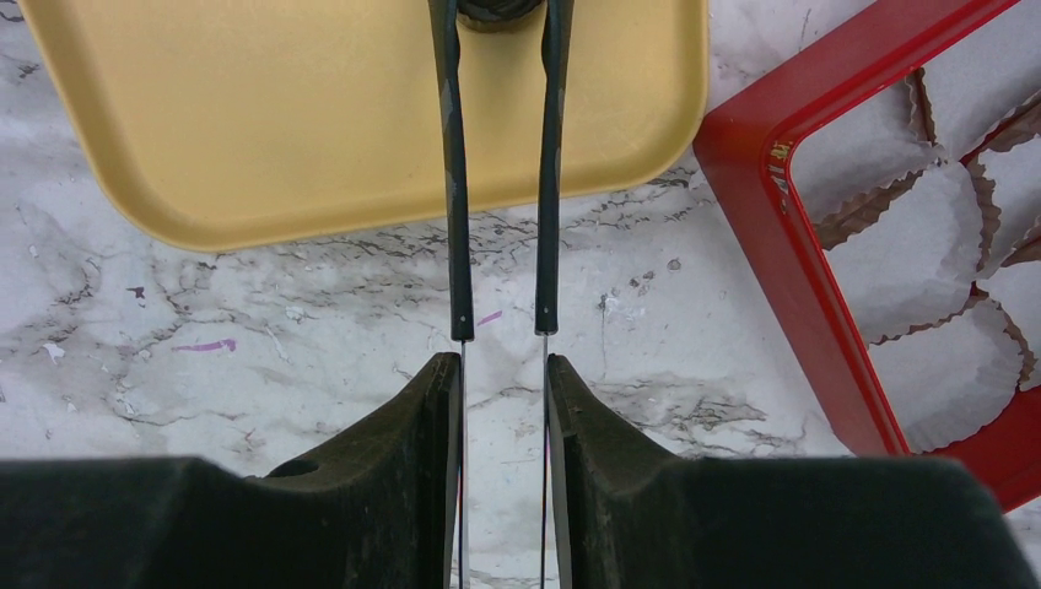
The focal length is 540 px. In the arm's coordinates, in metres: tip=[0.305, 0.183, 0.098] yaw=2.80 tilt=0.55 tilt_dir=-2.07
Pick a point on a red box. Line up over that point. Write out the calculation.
Red box: at (901, 31)
Going straight down, the gripper lands at: (493, 277)
Offset right in the picture ≈ 0.128 m
Offset up in the picture ≈ 0.090 m
Picture right, in the arm's axes = (cos(yaw), sin(yaw)) = (cos(2.80), sin(2.80)) = (-0.942, 0.335)
Picture up, in the arm's axes = (-sin(yaw), cos(yaw)) = (-0.335, -0.942)
Move = offset right × picture right + offset up × picture up = 0.128 × (-0.942, 0.335) + 0.090 × (-0.335, -0.942) = (-0.151, -0.042) m
Target = tip + move = (0.305, 0.183) + (-0.151, -0.042) = (0.154, 0.141) m
Length of the move = √((-0.151)² + (-0.042)²) = 0.157 m
Lined up to begin with (within 0.02 m)? 0.157 ≥ 0.02, so no
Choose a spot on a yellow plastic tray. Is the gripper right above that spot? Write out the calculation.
Yellow plastic tray: at (251, 104)
Going straight down, the gripper lands at: (493, 277)
Offset right in the picture ≈ -0.086 m
Offset up in the picture ≈ 0.070 m
Picture right, in the arm's axes = (cos(yaw), sin(yaw)) = (cos(2.80), sin(2.80)) = (-0.942, 0.335)
Picture up, in the arm's axes = (-sin(yaw), cos(yaw)) = (-0.335, -0.942)
Move = offset right × picture right + offset up × picture up = -0.086 × (-0.942, 0.335) + 0.070 × (-0.335, -0.942) = (0.058, -0.095) m
Target = tip + move = (0.305, 0.183) + (0.058, -0.095) = (0.363, 0.088) m
Length of the move = √(0.058² + (-0.095)²) = 0.111 m
Lined up (within 0.02 m)? 0.111 ≥ 0.02, so no
